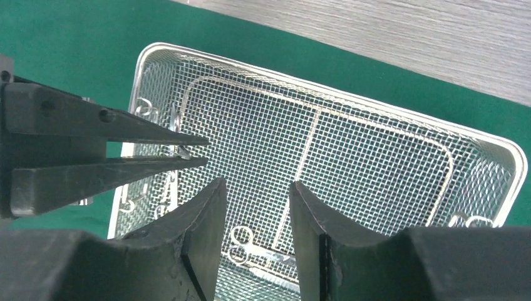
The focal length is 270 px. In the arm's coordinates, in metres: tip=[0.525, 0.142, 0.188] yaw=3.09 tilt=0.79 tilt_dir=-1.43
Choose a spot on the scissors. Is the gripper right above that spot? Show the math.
Scissors: pixel (251, 249)
Where the gripper would land: (285, 154)
Gap right in the image ≈ -0.041 m
Gap up in the image ≈ -0.120 m
Image right, in the arm's axes = (cos(yaw), sin(yaw)) = (cos(3.09), sin(3.09)) = (-0.999, 0.052)
Image up, in the arm's axes = (-sin(yaw), cos(yaw)) = (-0.052, -0.999)
Move = gap right × image right + gap up × image up = -0.041 × (-0.999, 0.052) + (-0.120) × (-0.052, -0.999) = (0.047, 0.118) m
Goal = tip + move = (0.525, 0.142) + (0.047, 0.118) = (0.572, 0.260) m
Distance to move = √(0.047² + 0.118²) = 0.127 m
Lined up (within 0.02 m)? 0.127 ≥ 0.02, so no
